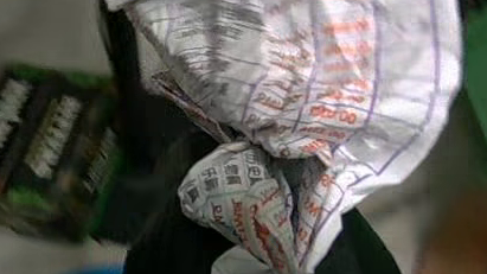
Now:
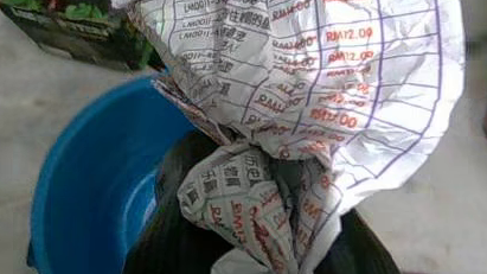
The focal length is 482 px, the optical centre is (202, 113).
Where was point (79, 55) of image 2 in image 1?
[22, 231]
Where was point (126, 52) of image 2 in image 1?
[67, 229]
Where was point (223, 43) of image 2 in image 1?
moved
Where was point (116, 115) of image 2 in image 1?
out of view
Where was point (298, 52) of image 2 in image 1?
moved
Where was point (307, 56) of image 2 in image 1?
moved
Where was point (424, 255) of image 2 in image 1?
out of view
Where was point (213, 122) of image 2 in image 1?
on the gripper
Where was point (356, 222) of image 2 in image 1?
on the gripper
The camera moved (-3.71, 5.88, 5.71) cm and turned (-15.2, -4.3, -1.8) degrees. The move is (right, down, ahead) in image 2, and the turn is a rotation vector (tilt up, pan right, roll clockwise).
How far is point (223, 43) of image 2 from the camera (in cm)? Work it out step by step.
Same point in image 1: it moved, so can't triangulate
Depth ≈ 7.4 cm
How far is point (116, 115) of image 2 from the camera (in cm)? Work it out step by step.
Same point in image 1: out of view, so can't triangulate
Depth ≈ 49.0 cm
